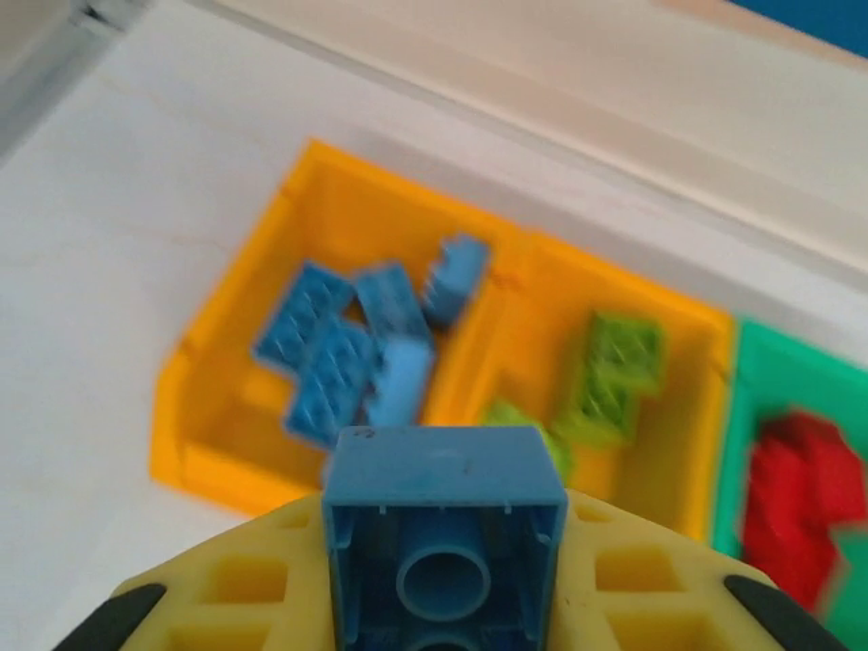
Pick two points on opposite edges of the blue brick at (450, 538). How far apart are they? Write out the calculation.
True size ≈ 2.9 cm
Endpoints: (326, 538), (562, 538)
Size in pixels = 562 - 326 = 236 px
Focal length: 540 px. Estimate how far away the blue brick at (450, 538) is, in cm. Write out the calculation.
Depth = focal length * true size / size in pixels = 540 * 2.9 / 236 = 6.6 cm
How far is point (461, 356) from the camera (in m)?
0.243
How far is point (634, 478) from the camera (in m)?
0.288
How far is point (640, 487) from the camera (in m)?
0.277
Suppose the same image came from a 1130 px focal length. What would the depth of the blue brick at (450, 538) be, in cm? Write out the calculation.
Depth = focal length * true size / size in pixels = 1130 * 2.9 / 236 = 13.9 cm
